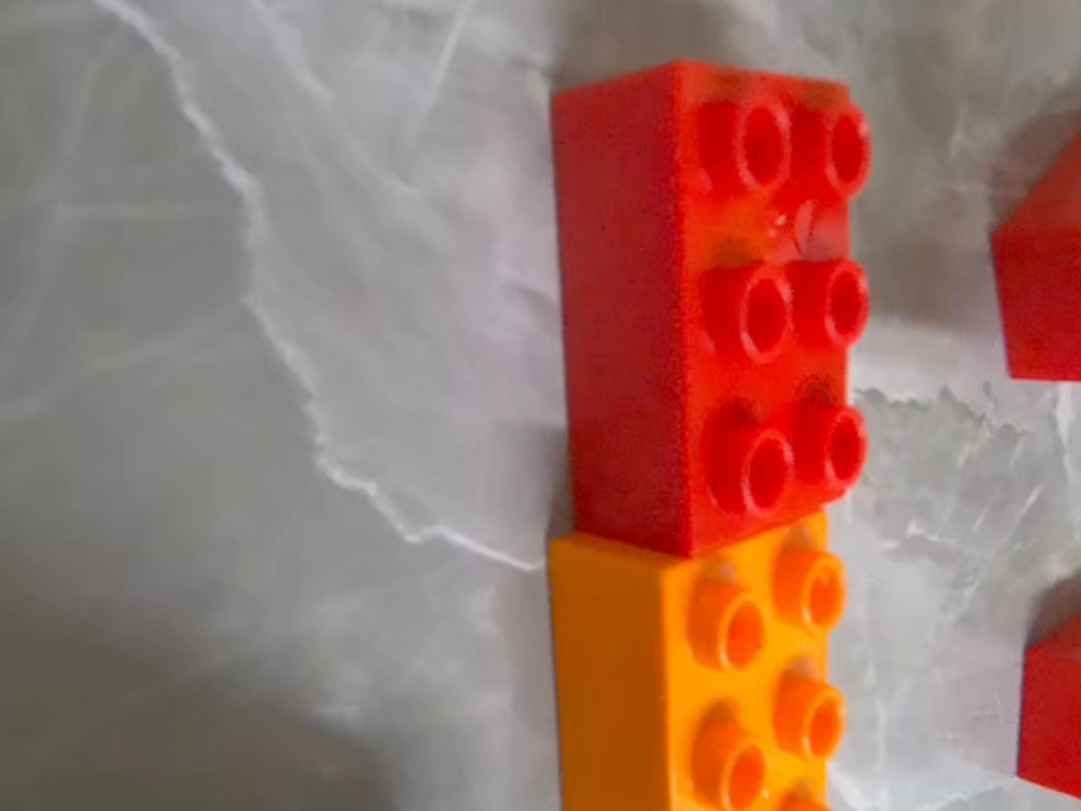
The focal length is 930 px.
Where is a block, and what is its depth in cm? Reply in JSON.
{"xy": [715, 166], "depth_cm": 9.4}
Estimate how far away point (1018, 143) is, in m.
0.190
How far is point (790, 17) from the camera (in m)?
0.133
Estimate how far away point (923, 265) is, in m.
0.169
